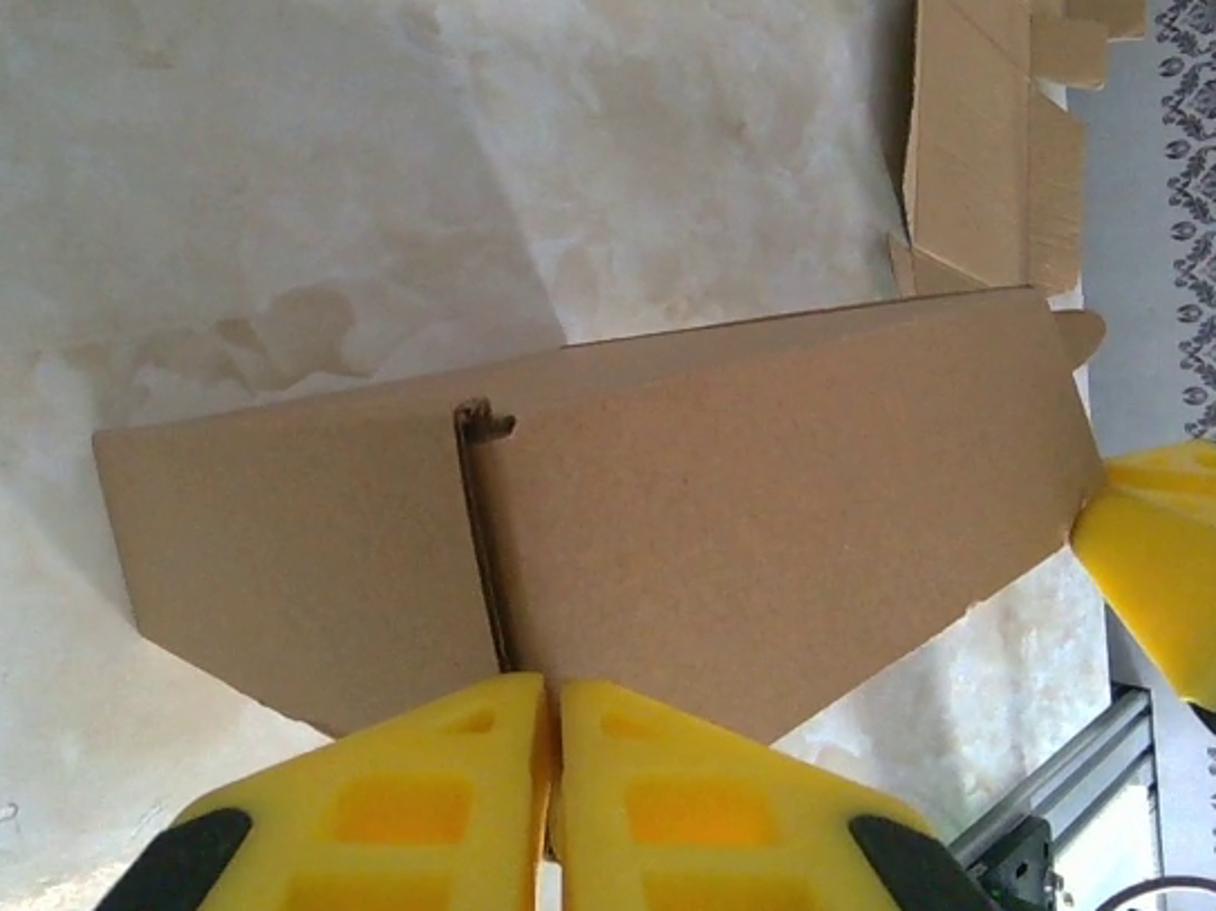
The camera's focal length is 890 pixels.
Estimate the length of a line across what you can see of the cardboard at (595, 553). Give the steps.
Physical size ≈ 21.3 cm
Edges: (137, 619), (1097, 482)
Size in the image = √((1097 − 137)² + (619 − 482)²) = 970 px
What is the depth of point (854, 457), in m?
0.133
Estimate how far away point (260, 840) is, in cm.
6.1
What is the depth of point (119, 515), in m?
0.200
